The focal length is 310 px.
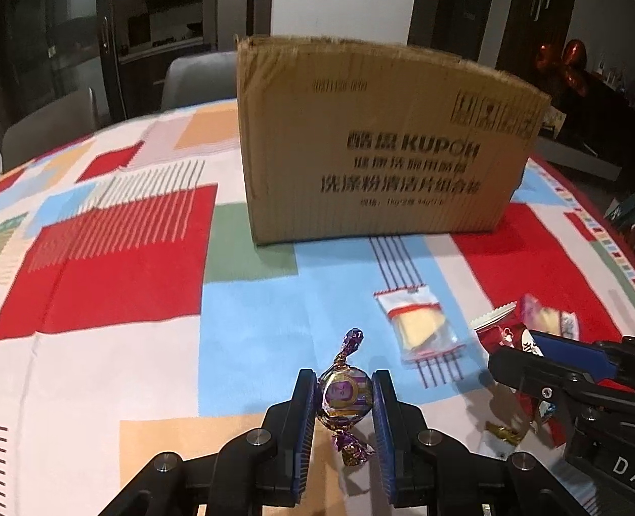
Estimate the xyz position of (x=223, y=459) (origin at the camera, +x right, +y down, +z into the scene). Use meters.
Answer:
(-0.025, 0.050, 0.064)

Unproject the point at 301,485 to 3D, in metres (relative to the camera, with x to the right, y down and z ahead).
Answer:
(-0.006, 0.059, 0.065)

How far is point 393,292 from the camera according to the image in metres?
0.220

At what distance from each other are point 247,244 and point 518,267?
0.245 metres

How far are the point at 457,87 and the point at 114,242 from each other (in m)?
0.314

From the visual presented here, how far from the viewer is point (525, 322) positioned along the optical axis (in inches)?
7.66

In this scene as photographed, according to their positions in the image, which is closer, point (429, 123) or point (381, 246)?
point (429, 123)

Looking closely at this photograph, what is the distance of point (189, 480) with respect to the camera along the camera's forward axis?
6.1 centimetres

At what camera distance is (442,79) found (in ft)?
0.539

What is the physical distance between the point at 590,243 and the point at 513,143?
0.229 meters

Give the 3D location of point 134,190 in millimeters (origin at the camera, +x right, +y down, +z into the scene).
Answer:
(-220, -87, 324)

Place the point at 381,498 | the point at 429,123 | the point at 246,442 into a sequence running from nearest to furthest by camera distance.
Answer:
the point at 246,442 < the point at 381,498 < the point at 429,123

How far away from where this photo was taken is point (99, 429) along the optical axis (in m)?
0.136

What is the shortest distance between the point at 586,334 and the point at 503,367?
168 mm

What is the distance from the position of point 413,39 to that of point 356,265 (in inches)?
146.78

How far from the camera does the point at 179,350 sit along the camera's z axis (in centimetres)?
18.1

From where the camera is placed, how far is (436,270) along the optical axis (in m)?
0.238

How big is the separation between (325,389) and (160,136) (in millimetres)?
505

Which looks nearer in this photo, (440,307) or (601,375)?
(601,375)

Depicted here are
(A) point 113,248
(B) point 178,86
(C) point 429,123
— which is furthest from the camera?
(B) point 178,86

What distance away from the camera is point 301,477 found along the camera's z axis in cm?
6.7

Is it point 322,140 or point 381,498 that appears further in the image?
point 322,140

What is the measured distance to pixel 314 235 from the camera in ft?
0.819
